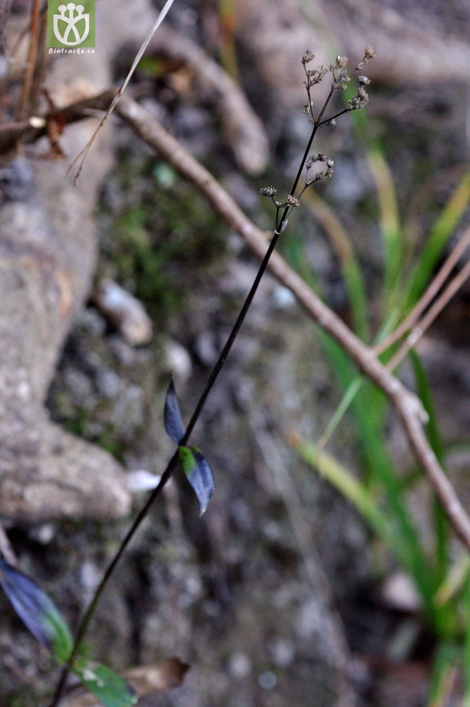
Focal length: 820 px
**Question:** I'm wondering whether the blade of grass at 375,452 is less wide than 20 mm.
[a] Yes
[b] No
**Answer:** a

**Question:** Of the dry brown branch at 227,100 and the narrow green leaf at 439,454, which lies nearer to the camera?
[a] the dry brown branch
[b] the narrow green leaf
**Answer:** b

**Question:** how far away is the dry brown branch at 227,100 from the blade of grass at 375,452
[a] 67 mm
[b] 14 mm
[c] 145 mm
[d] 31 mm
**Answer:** c

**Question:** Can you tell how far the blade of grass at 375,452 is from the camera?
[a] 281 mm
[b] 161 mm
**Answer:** a

